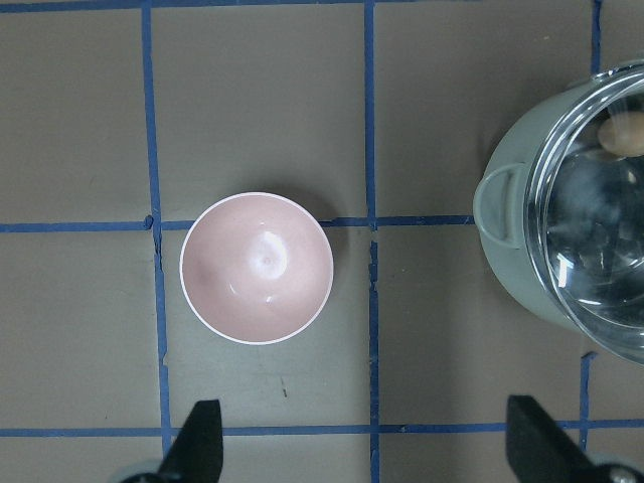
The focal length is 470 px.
left-right and up-down from the gripper's centerline to the small brown oval egg - right by 10 inches and up by 5 inches
required lateral move for the round pink bowl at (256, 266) - left
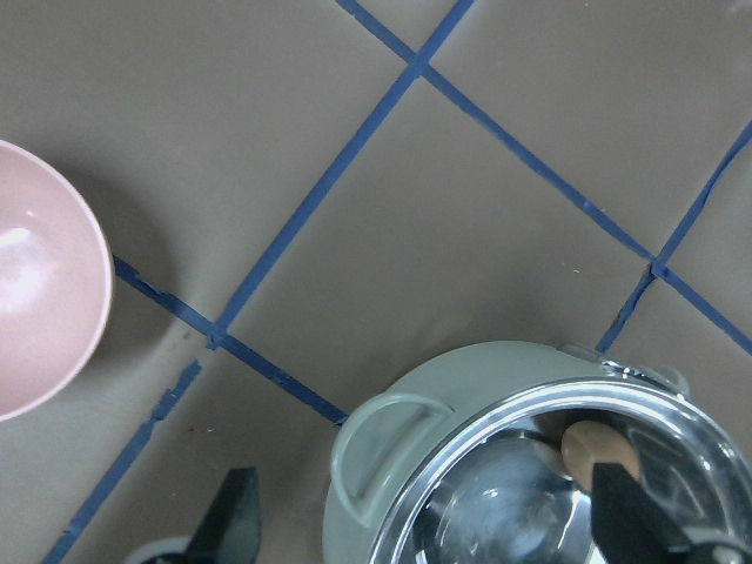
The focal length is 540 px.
left-right and up-down from the gripper's centerline to the round pink bowl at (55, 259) - left by 9 inches and up by 2 inches
required lateral move for the small brown oval egg - right
